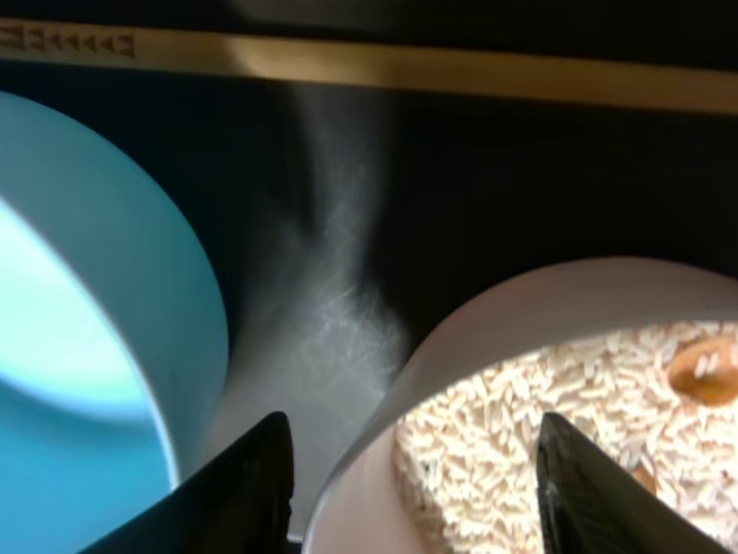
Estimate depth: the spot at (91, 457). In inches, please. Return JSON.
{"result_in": 5.6}
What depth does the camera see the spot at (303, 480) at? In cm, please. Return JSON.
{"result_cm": 14.3}
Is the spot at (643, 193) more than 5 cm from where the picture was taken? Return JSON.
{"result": true}
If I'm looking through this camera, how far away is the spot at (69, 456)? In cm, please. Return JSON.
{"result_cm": 14.3}
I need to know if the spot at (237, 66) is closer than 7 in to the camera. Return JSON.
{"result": true}
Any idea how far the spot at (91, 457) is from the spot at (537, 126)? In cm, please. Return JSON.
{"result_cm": 14.2}
